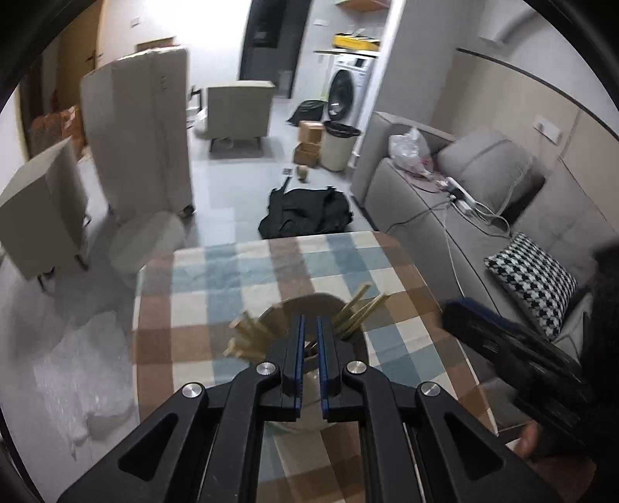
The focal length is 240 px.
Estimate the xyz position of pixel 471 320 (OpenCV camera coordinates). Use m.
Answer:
(0.091, 0.032, 0.109)

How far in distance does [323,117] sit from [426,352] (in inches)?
84.44

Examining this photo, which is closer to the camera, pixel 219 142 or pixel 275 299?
pixel 275 299

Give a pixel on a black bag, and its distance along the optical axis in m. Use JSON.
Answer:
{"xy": [305, 213], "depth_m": 1.012}

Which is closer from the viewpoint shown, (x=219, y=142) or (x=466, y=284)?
(x=466, y=284)

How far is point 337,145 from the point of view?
1.333 meters

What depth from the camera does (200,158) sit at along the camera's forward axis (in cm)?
136.5

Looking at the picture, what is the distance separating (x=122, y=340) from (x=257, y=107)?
1453 millimetres

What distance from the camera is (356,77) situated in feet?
4.274

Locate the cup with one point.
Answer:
(310, 391)

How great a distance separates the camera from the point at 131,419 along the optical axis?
423 millimetres

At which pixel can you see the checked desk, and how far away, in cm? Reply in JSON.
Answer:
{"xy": [216, 279], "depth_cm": 40.5}

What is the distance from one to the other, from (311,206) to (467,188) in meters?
0.713

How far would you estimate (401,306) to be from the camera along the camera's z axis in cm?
44.2

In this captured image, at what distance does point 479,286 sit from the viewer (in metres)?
0.558

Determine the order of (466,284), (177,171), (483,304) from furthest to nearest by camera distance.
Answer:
(177,171), (466,284), (483,304)

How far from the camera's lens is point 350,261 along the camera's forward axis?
0.495m

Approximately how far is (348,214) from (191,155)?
3.832ft

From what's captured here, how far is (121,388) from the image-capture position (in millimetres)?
465

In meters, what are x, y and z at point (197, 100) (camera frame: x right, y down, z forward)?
(-1.119, -1.646, 1.798)
